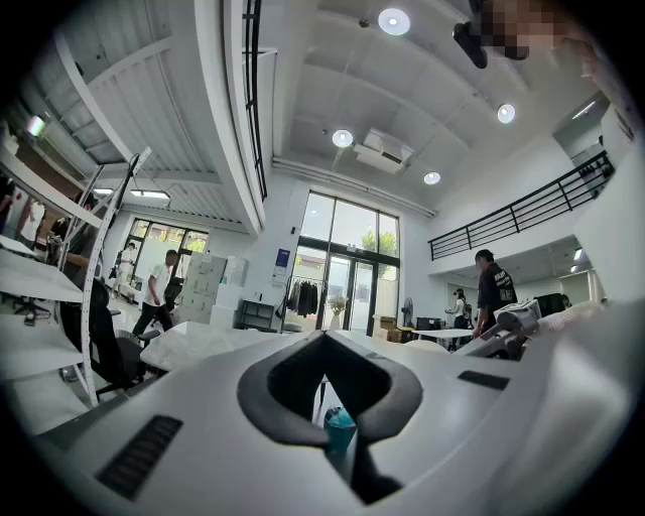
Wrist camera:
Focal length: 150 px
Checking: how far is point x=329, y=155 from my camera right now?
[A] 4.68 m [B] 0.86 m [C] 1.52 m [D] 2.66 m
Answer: A
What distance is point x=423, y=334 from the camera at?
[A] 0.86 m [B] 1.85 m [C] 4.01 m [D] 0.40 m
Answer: B
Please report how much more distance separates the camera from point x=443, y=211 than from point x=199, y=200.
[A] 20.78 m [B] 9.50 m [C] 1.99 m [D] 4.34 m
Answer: C
